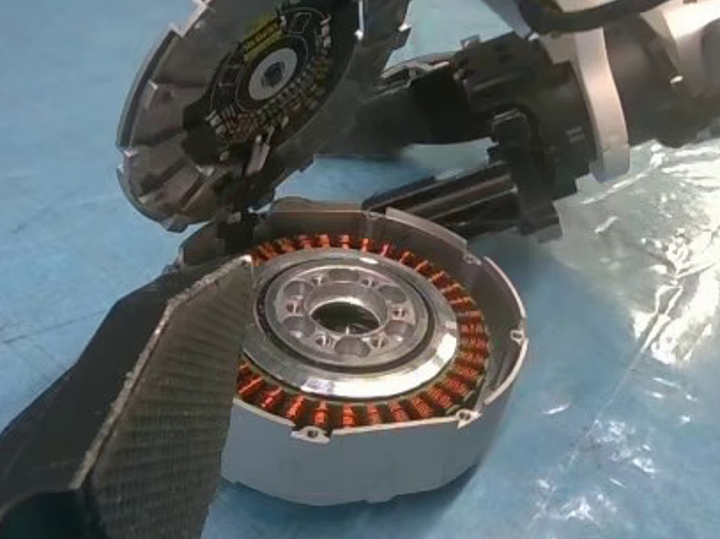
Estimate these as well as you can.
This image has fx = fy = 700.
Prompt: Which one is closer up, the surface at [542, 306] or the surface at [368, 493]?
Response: the surface at [368, 493]

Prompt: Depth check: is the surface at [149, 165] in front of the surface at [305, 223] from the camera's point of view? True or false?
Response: true

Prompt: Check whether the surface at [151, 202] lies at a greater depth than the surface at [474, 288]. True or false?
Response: false

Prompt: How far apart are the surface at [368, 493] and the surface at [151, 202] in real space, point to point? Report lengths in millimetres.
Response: roughly 81 millimeters

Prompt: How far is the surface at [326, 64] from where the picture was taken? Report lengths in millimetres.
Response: roughly 184 millimeters

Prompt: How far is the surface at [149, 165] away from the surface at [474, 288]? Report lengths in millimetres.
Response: roughly 94 millimeters

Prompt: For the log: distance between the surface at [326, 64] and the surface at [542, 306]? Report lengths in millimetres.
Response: roughly 115 millimeters

